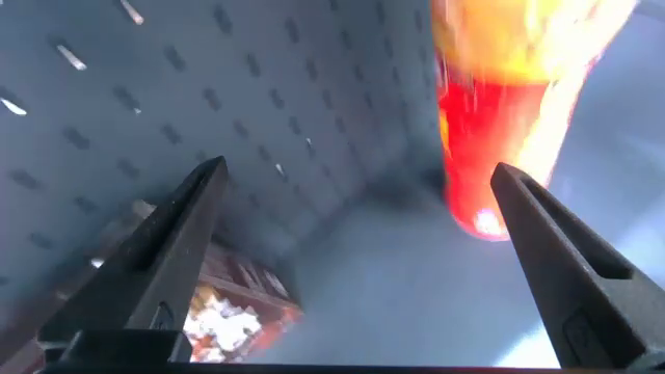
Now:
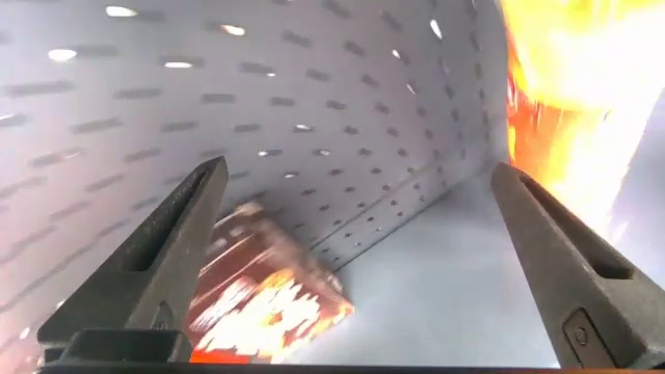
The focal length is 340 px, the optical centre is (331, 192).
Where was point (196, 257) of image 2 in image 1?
on the gripper
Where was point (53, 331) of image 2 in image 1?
on the gripper
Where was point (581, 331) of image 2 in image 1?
on the gripper
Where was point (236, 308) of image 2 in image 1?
hidden
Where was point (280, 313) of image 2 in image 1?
[212, 334]
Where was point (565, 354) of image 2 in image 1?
on the gripper
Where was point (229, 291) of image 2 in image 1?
hidden
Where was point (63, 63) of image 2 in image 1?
out of view
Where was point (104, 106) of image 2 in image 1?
out of view
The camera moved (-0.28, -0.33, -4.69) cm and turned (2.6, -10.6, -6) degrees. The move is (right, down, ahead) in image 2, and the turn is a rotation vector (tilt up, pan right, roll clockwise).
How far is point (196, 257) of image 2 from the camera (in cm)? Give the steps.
Match in image 1: it moves with the camera, so can't triangulate
Depth ≈ 10.2 cm
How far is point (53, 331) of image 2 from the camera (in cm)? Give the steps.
Match in image 1: it moves with the camera, so can't triangulate
Depth ≈ 6.4 cm
